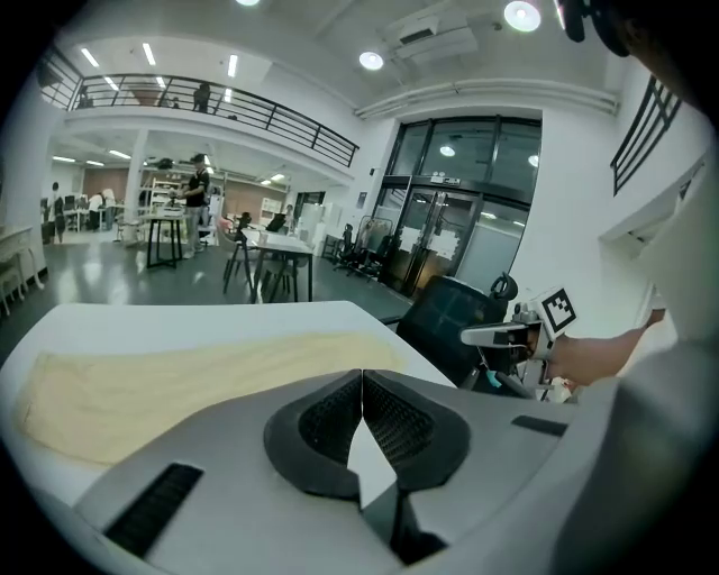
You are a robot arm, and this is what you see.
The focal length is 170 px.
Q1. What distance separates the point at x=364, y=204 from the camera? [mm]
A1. About 4388 mm.

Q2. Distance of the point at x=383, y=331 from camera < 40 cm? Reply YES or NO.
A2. NO.

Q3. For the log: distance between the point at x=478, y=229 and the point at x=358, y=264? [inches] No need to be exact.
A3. About 114 in.

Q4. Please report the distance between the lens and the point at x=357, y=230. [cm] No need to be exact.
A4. About 458 cm.

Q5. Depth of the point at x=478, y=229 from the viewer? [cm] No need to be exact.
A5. About 281 cm.

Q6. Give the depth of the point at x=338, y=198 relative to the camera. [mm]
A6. About 5182 mm.

